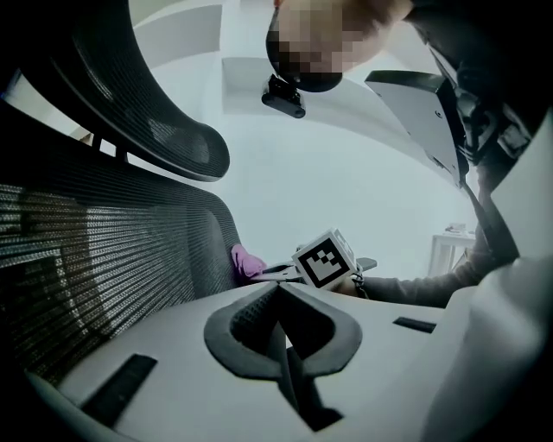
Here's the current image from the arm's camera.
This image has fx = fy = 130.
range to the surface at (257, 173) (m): 0.436
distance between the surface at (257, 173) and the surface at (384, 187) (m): 0.612
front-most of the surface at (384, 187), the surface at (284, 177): surface at (284, 177)
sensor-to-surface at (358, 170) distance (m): 0.499
